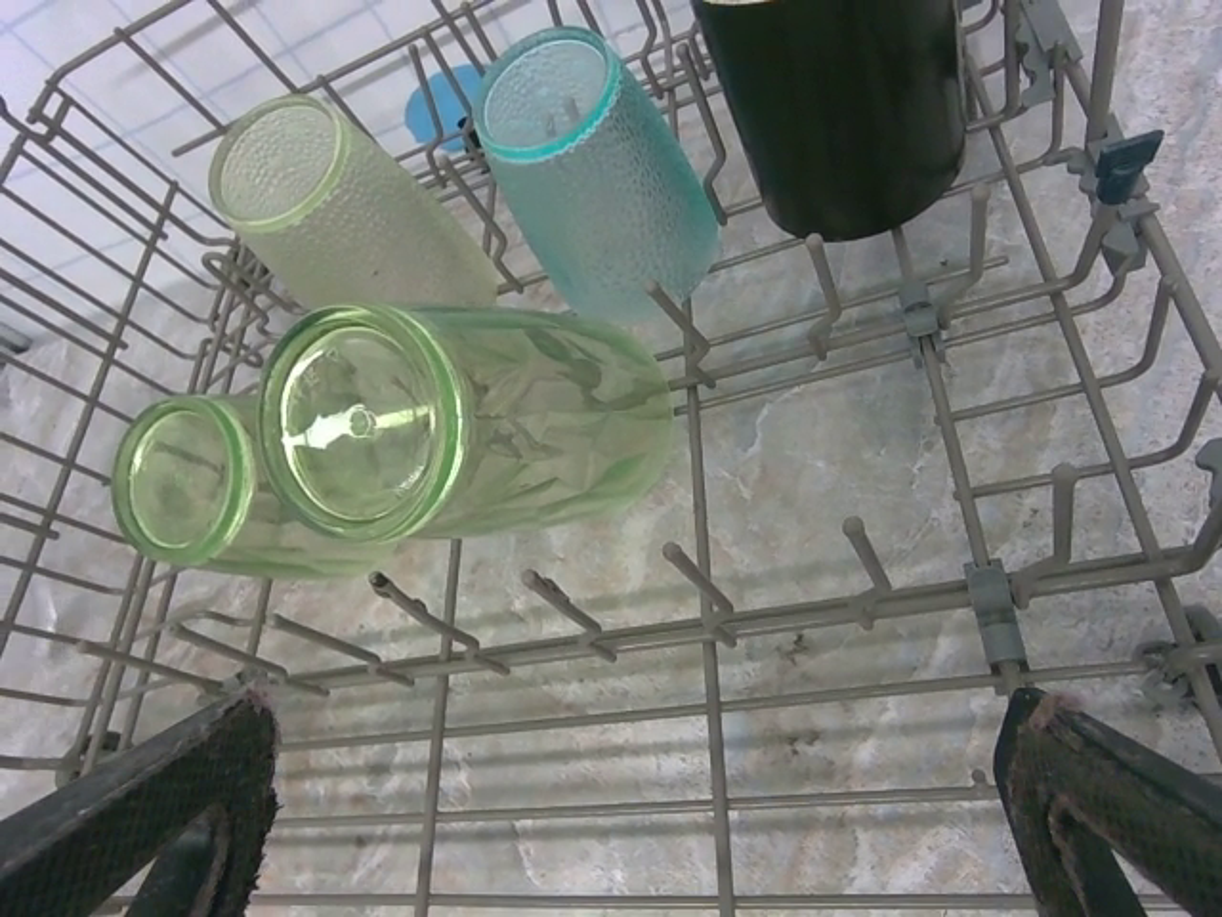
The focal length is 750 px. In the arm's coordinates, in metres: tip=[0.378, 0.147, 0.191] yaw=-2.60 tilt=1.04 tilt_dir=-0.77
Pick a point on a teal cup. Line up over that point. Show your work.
Teal cup: at (592, 172)
Where the gripper would land: (867, 830)
Error right in the picture ~ -0.038 m
Error up in the picture ~ 0.191 m
Picture right, in the arm's axes = (cos(yaw), sin(yaw)) = (cos(-2.60), sin(-2.60)) = (-0.857, -0.516)
Picture up, in the arm's axes = (-sin(yaw), cos(yaw)) = (0.516, -0.857)
Move = error right * picture right + error up * picture up = -0.038 * (-0.857, -0.516) + 0.191 * (0.516, -0.857) = (0.131, -0.144) m
Target = tip + move = (0.378, 0.147) + (0.131, -0.144) = (0.509, 0.003) m
Length of the move = sqrt(0.131**2 + (-0.144)**2) = 0.195 m
Already lined up (within 0.02 m)? 0.195 >= 0.02, so no
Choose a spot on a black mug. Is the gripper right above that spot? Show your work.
Black mug: at (831, 106)
Where the gripper would land: (867, 830)
Error right in the picture ~ 0.039 m, ignoring height (the point only appears left of the landing spot because of the viewpoint)
Error up in the picture ~ 0.193 m
Picture right, in the arm's axes = (cos(yaw), sin(yaw)) = (cos(-2.60), sin(-2.60)) = (-0.857, -0.516)
Picture up, in the arm's axes = (-sin(yaw), cos(yaw)) = (0.516, -0.857)
Move = error right * picture right + error up * picture up = 0.039 * (-0.857, -0.516) + 0.193 * (0.516, -0.857) = (0.066, -0.186) m
Target = tip + move = (0.378, 0.147) + (0.066, -0.186) = (0.444, -0.039) m
Length of the move = sqrt(0.066**2 + (-0.186)**2) = 0.197 m
Lined up (within 0.02 m)? 0.197 >= 0.02, so no
